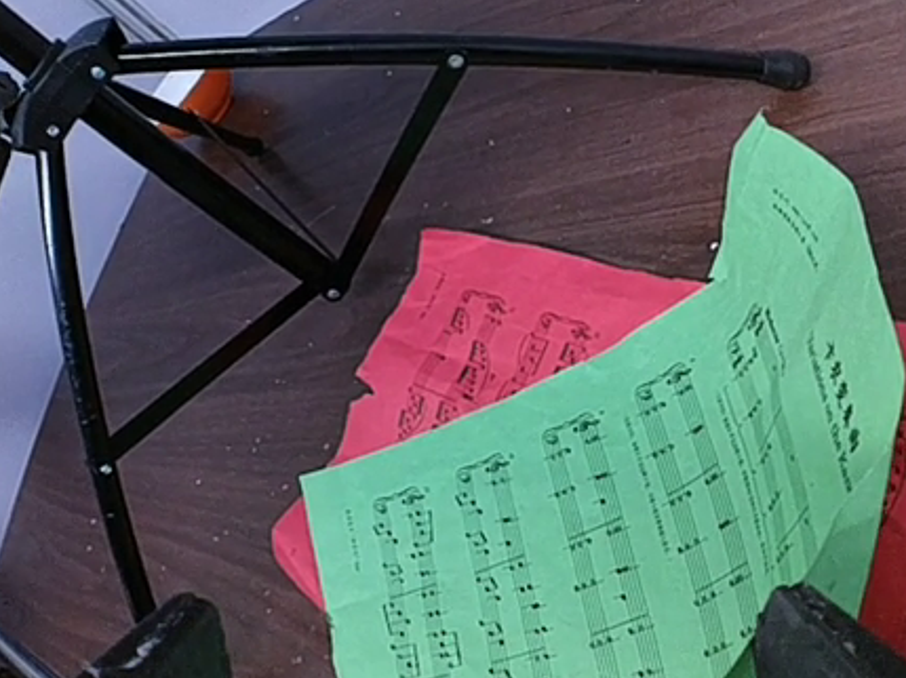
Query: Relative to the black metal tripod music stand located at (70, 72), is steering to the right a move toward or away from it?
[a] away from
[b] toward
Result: a
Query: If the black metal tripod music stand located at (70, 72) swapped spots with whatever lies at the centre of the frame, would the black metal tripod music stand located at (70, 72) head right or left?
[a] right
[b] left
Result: a
